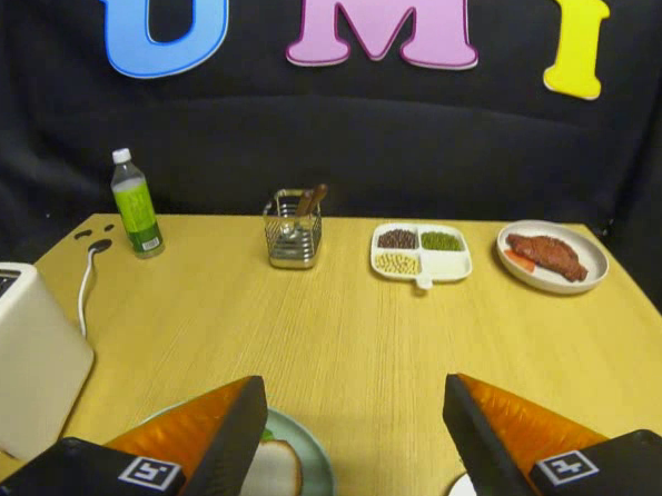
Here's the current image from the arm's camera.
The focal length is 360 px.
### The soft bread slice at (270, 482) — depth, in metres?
Roughly 0.250 m

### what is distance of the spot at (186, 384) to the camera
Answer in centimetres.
Roughly 36.6 cm

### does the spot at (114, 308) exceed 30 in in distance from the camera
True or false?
False

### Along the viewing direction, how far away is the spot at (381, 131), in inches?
Roughly 25.7 in

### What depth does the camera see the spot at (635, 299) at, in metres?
Roughly 0.409 m

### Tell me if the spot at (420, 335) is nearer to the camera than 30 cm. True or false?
False

